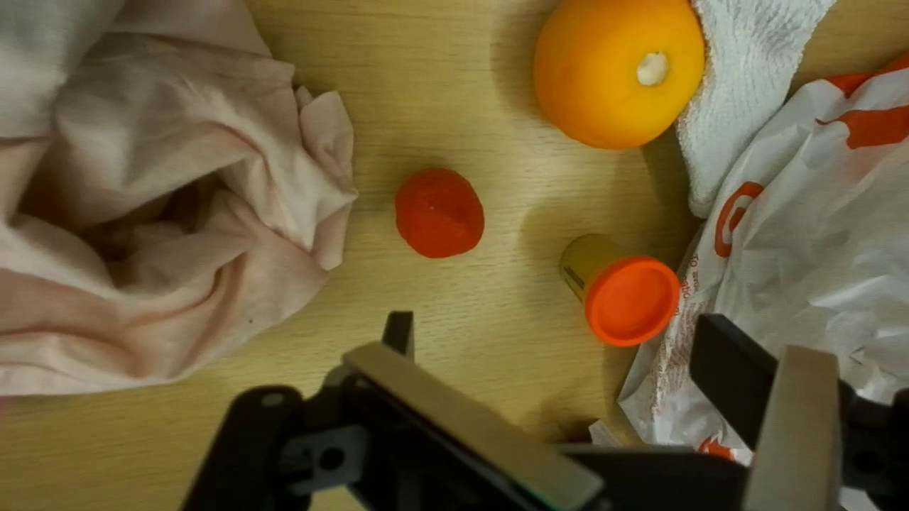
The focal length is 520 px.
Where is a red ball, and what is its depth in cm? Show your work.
Position in the image: (440, 213)
Edges: (432, 167), (445, 256)
Size in pixels = √((445 − 432)² + (256 − 167)²) = 90 px
Real size ≈ 4.5 cm
Depth = focal length × real size ÷ size in pixels = 520 × 4.5 ÷ 90 = 26.0 cm
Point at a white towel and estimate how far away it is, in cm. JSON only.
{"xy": [738, 93], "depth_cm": 25.9}
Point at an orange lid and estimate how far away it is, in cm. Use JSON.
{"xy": [632, 302], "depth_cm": 27.8}
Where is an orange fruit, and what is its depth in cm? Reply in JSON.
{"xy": [618, 71], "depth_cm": 21.0}
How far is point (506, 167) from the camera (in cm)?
28.4
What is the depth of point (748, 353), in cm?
12.6
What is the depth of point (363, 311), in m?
0.302
